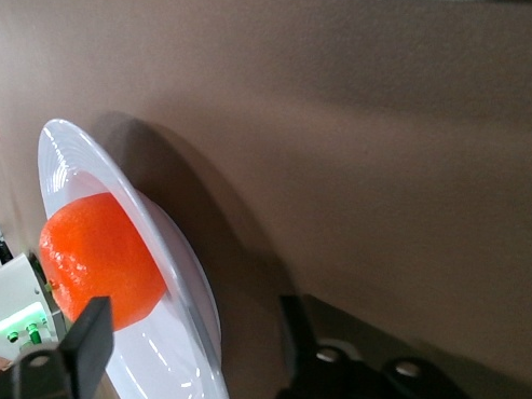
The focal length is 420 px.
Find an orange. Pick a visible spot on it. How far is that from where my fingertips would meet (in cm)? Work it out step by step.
Where the fingertips would meet: pixel (195, 312), depth ≈ 16.4 cm
Orange: pixel (95, 257), depth ≈ 19.2 cm
Forward = object depth - fingertip depth = 19.2 - 16.4 = 2.8 cm
Right of the fingertips ≈ -4.8 cm
Down from the fingertips ≈ -1.5 cm
Straight-line distance = √(forward² + right² + down²) = √(2.8² + (-4.8)² + (-1.5)²) = 5.8 cm
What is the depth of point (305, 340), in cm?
12.2
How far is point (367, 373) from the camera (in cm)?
11.0
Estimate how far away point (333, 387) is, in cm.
9.7
